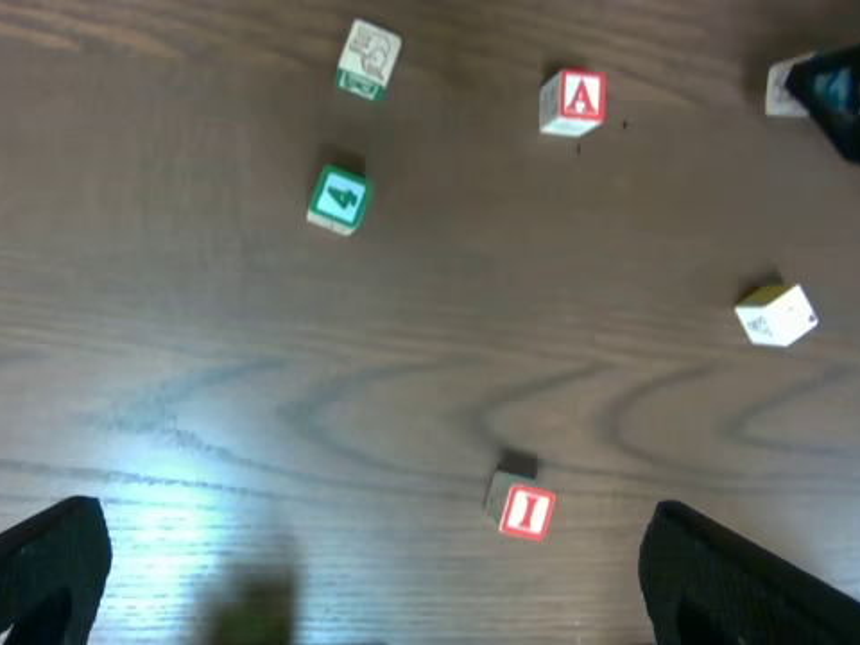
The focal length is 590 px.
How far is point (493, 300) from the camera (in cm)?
38.2
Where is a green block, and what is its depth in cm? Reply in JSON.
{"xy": [355, 83], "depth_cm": 34.9}
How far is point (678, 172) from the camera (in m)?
0.40
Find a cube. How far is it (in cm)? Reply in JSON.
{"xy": [371, 51], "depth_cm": 33.5}
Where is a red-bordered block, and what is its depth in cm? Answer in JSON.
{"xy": [531, 504], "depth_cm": 35.7}
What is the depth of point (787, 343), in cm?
38.3
